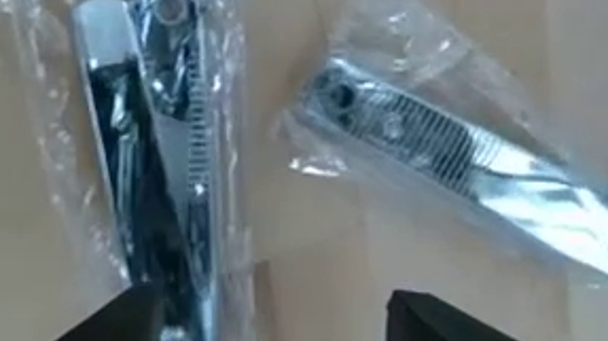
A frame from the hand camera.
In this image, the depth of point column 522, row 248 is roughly 15.3 centimeters.
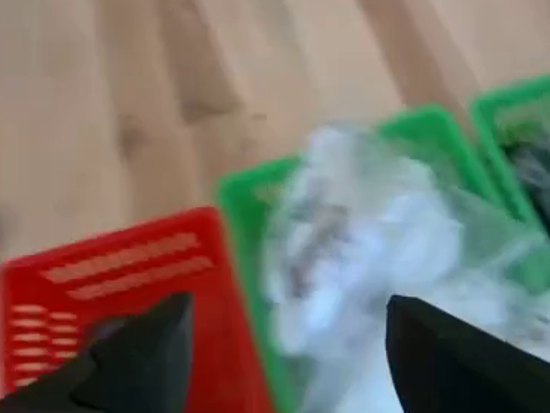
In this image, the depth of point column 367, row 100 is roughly 29.8 centimeters.
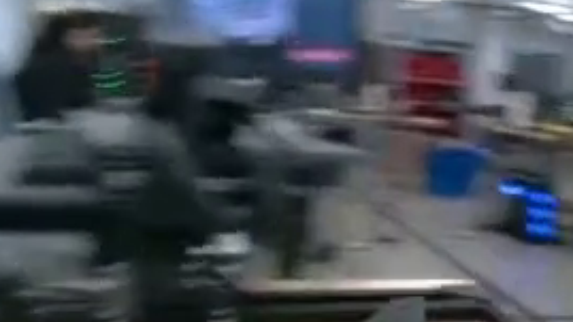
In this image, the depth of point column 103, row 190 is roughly 60.1 centimeters.
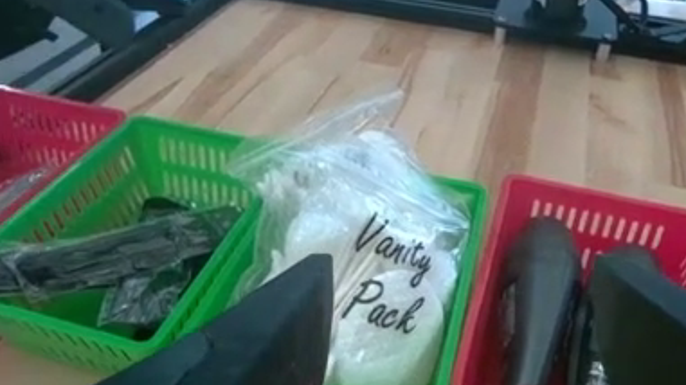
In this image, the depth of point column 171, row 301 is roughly 29.8 centimeters.
